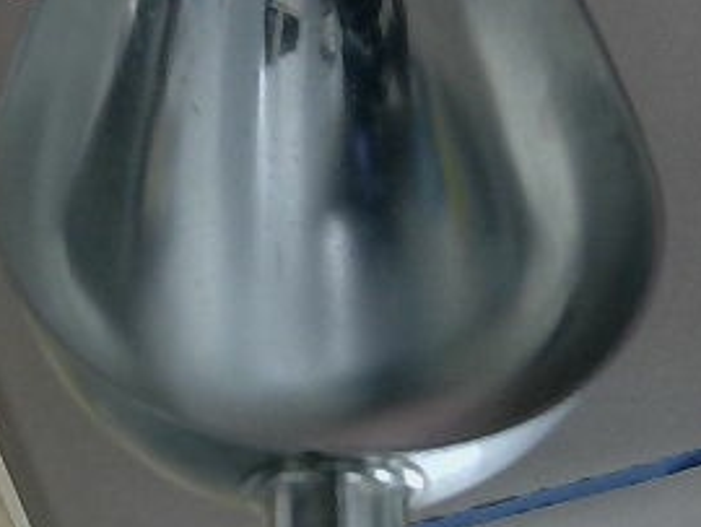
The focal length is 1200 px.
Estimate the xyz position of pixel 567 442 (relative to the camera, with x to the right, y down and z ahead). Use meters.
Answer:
(0.089, 0.075, 0.505)

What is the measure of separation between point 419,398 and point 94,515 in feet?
1.193

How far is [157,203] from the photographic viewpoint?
0.136 meters

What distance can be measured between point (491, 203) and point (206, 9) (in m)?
0.041

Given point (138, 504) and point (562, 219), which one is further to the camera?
point (138, 504)

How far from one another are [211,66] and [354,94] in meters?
0.017

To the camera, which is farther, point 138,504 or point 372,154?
point 138,504

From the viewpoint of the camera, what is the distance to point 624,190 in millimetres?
147

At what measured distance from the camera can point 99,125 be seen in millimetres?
141

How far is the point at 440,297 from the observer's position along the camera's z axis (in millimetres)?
132

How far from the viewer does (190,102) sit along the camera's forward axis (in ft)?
0.452

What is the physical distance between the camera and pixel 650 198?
0.151 meters

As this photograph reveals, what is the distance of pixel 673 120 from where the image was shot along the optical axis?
17.24 inches

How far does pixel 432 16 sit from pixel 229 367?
0.049m

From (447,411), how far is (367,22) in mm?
46

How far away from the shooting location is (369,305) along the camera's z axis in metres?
0.130

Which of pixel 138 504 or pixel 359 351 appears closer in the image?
pixel 359 351

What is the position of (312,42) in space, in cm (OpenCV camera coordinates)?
(-0.4, -2.5, 14.0)

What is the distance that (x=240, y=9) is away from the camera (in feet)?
0.465

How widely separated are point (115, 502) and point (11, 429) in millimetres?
54

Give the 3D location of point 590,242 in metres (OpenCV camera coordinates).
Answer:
(0.027, -0.002, 0.142)
